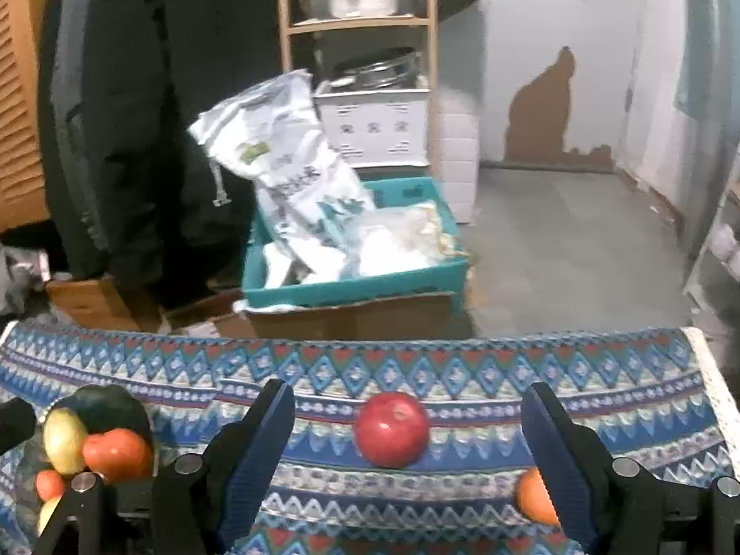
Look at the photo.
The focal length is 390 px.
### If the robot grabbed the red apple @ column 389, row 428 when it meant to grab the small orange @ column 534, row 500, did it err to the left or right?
Left.

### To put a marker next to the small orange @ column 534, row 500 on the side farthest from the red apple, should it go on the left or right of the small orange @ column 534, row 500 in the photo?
Right.

